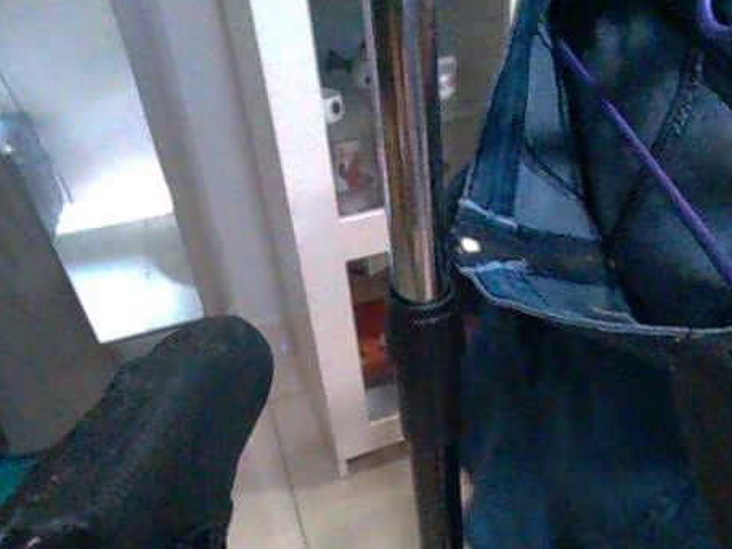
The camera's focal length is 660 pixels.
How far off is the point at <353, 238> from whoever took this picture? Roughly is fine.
approx. 83 cm
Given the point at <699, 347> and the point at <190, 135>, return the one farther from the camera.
the point at <190, 135>
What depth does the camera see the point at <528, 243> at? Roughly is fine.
approx. 31 cm
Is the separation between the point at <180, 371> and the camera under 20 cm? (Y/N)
Y
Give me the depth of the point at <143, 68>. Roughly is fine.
approx. 105 cm
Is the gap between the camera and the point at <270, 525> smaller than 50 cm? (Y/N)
N
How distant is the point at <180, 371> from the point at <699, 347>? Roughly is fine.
approx. 7 cm
